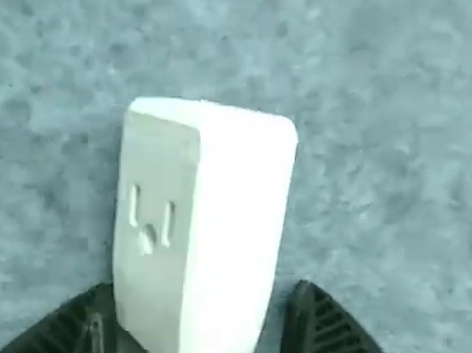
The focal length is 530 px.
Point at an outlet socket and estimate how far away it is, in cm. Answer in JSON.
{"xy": [206, 218], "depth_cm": 9.5}
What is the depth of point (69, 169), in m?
0.115
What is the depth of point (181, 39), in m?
0.109
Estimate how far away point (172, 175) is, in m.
0.096
